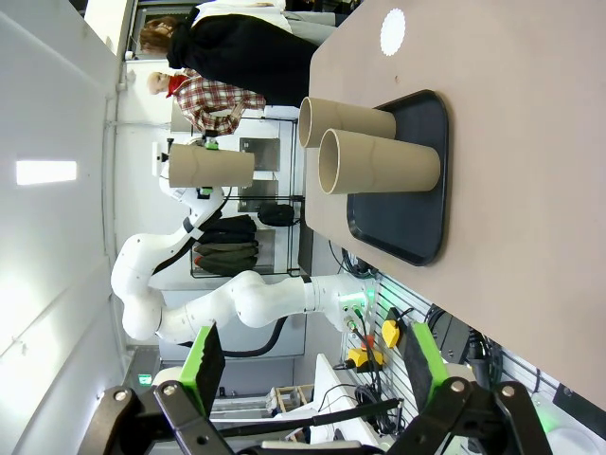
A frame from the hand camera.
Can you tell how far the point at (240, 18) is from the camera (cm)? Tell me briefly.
The distance from the camera to the point at (240, 18) is 163.6 cm.

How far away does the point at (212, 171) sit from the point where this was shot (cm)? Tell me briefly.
In this image, the depth of the point at (212, 171) is roughly 61.4 cm.

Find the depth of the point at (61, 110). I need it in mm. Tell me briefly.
From the lens, the point at (61, 110) is about 2421 mm away.

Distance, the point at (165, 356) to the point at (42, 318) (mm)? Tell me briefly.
Measured in 3D, the distance from the point at (165, 356) to the point at (42, 318) is 2239 mm.

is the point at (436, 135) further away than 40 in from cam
no

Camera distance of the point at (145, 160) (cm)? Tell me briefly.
The point at (145, 160) has a depth from the camera of 400.7 cm.

